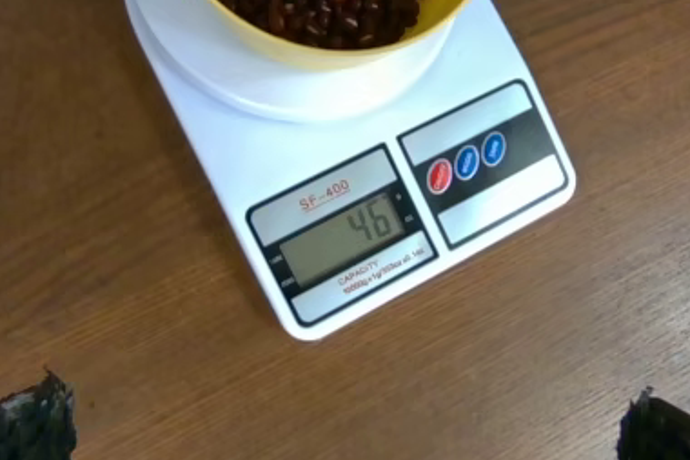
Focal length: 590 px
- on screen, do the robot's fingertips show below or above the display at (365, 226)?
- Below.
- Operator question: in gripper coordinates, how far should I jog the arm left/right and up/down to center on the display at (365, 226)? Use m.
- Right 0.004 meters / down 0.044 meters.
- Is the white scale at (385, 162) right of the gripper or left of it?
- Right.
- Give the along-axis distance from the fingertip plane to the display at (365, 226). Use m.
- 0.156 meters.
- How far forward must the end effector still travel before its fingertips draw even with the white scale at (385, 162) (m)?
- 0.170 meters.
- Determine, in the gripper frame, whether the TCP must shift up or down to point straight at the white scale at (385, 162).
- Down.
